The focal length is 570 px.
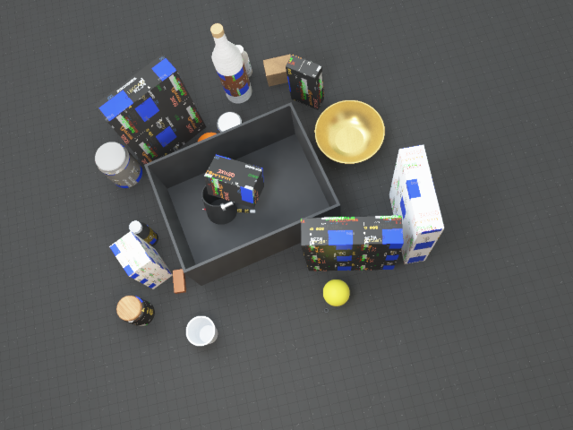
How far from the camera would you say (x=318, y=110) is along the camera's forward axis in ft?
5.294

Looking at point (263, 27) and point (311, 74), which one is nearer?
point (311, 74)

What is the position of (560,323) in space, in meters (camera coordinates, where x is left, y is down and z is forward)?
(-0.665, 0.263, 1.381)

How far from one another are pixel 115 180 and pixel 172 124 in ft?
0.709

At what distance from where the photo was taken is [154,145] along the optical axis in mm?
1525

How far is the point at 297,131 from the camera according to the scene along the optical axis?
59.38 inches

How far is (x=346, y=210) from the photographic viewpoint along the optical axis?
151.9 cm

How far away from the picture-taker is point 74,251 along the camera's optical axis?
5.119 ft

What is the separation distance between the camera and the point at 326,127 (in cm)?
157.0

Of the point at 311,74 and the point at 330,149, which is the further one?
the point at 330,149

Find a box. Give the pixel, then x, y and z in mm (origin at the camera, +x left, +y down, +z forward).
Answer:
(305, 81), at (-50, -348, 1492)

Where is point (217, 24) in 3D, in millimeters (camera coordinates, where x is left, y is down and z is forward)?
(167, -457, 1374)

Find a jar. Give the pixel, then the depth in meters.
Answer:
[135,311], 1.385 meters

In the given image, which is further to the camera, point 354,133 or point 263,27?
point 263,27

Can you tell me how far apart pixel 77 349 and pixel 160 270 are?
0.312 meters

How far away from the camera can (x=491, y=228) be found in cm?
146.6

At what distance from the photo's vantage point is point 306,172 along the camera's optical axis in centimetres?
155.8

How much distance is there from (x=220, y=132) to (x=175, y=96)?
148 mm

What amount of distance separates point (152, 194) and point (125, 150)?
0.486 ft

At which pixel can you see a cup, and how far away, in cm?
(201, 331), 145.7 cm
